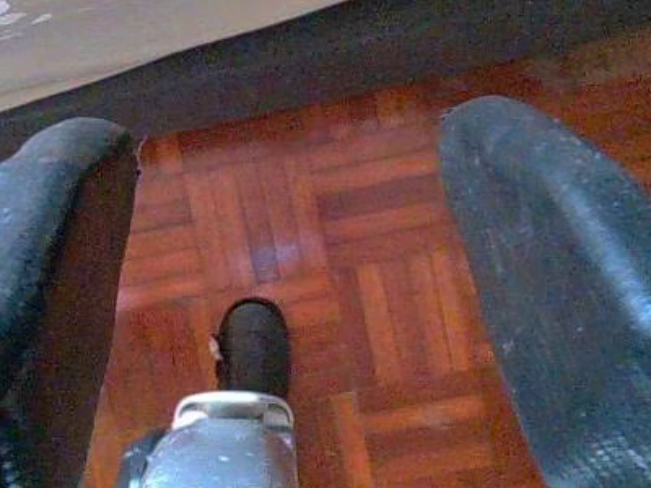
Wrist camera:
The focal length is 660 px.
How far off is the spot at (x=376, y=202) from whoever took this picture (centimetres)? Round it. Say it as you would aloud. Sixty-seven centimetres
Range to the spot at (x=357, y=331) (centimetres)? Round it. Say it as you would aloud. Sixty-nine centimetres
Does the camera see the spot at (x=432, y=87) at a greater distance than the spot at (x=559, y=314)? Reply YES or NO. YES
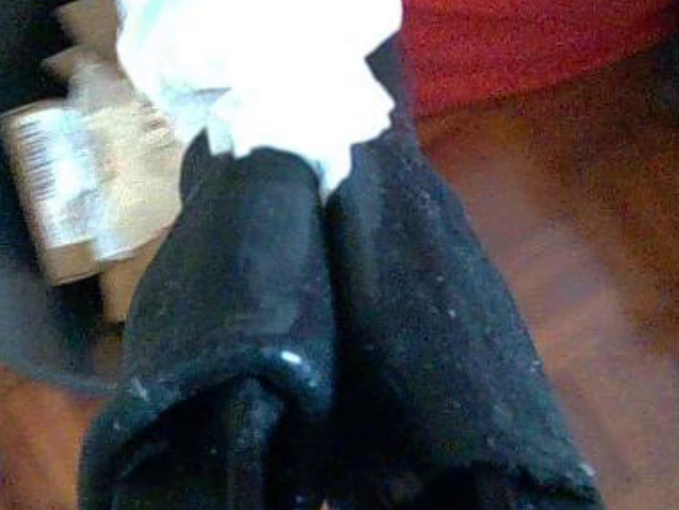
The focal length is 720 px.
How far off is the spot at (x=223, y=43) from whoever took this picture (centimetres)? Round it. Say it as you would aloud. Eight centimetres
Range to the spot at (x=567, y=276) (centimetres)? Round it. Say it as you would aloud. Sixty-six centimetres
Does the camera see the spot at (x=96, y=68) at a greater distance than the spot at (x=573, y=482)? Reply YES or NO. YES
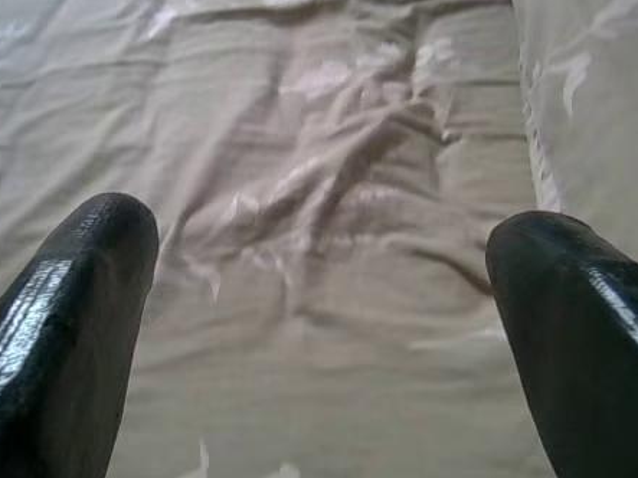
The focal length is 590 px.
How far off is the spot at (x=290, y=321) from whoever took this picture (centimetres)? Round it. Say it as you would aloud. Forty-three centimetres
Range to the spot at (x=264, y=101) (centimetres)? Round it. Say it as you would aloud. Fifty-seven centimetres
Does the camera see the spot at (x=159, y=125) at a greater distance than the spot at (x=391, y=271)? Reply YES or NO. YES
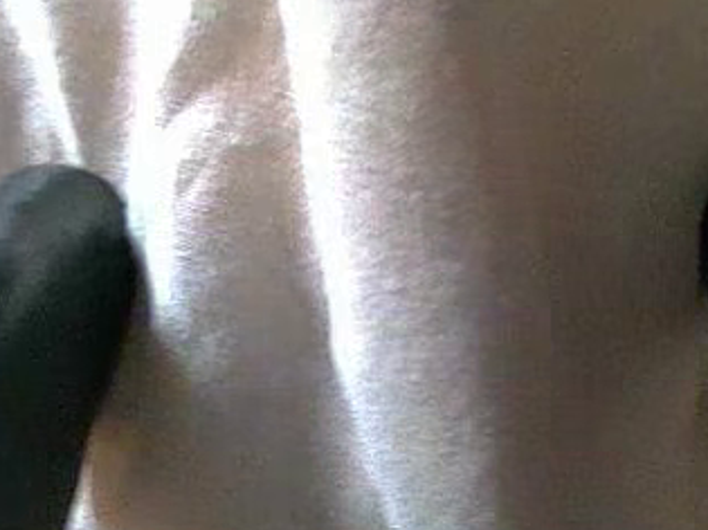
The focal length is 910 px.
How far off is the spot at (x=607, y=349) from whoever took this picture (centimetres)? Round it. Say it as you would aloud. Eight centimetres
Range to the spot at (x=389, y=284) (centimetres)? Round it. Say it as you would aloud. Seven centimetres
Does the camera see the spot at (x=79, y=19) at a greater distance than the spot at (x=378, y=120)? Reply YES or NO. YES
